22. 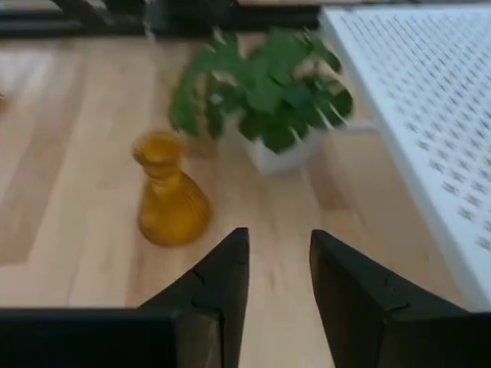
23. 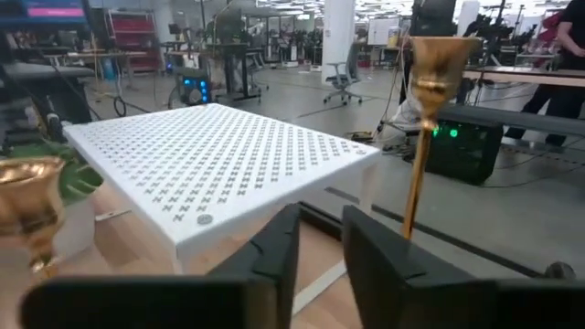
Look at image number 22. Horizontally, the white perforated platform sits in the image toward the right.
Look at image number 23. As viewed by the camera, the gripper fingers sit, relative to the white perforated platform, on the right.
